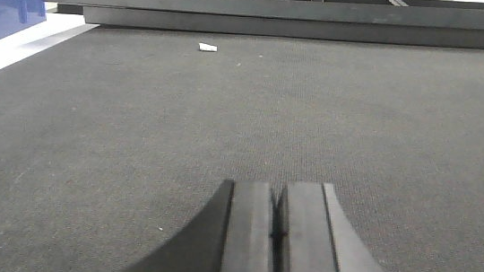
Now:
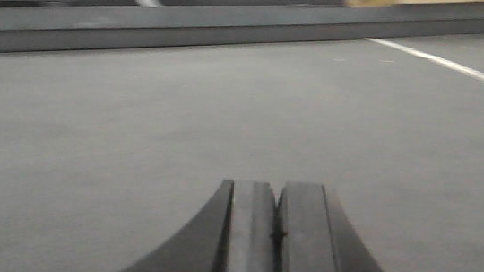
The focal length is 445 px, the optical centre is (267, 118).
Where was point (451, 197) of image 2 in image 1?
out of view
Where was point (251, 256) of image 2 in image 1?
moved
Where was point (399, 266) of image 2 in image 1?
out of view
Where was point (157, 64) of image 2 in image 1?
[442, 62]
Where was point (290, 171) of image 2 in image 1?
out of view
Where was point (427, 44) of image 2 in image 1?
out of view
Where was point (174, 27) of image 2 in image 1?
[455, 29]
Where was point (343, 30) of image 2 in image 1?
out of view
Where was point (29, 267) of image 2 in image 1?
[425, 213]
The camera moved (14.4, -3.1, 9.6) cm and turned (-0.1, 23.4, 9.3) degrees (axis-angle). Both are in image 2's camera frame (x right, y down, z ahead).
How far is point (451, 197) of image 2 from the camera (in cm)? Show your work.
Match in image 1: out of view, so can't triangulate
Estimated depth ≈ 42.0 cm
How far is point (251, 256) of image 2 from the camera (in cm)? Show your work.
Match in image 1: it moved, so can't triangulate
Estimated depth ≈ 9.5 cm
